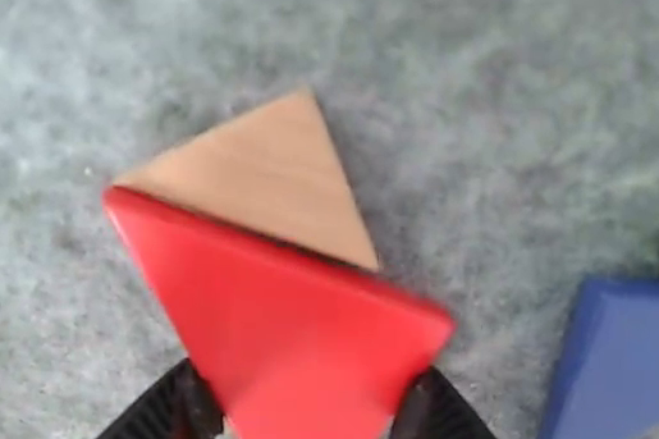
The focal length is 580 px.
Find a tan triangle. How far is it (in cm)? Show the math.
Position in the image: (264, 173)
Endpoints: (246, 226), (291, 93)
Size in the image = √((291 − 246)² + (226 − 93)²) = 140 px
Real size ≈ 2.4 cm
Depth = focal length × real size / size in the image = 580 × 2.4 / 140 = 9.9 cm
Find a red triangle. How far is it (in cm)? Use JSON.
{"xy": [310, 348], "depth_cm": 11.0}
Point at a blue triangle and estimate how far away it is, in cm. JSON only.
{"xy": [631, 370], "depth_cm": 11.2}
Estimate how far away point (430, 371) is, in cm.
11.4
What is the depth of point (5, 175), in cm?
10.5
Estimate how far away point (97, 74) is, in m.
0.097
